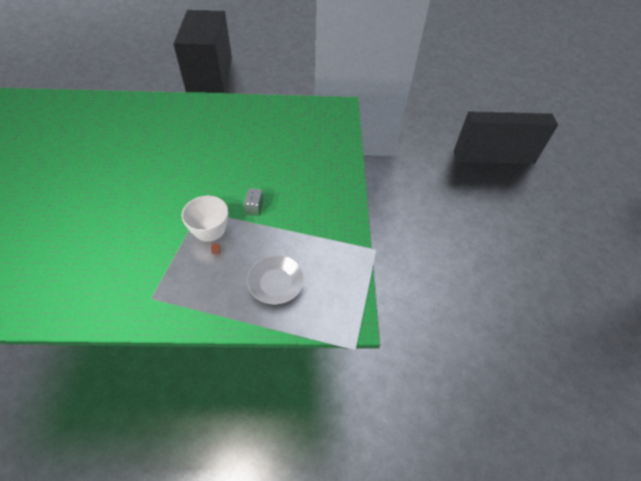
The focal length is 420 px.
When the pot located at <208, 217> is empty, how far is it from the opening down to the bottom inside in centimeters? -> approx. 7.7 centimetres
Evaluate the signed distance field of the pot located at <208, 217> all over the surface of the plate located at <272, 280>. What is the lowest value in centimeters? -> approx. 14.8 centimetres
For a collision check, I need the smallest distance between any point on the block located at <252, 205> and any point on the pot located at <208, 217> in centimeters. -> approx. 5.9 centimetres
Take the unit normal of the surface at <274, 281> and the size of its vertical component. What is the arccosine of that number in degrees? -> approx. 0 degrees
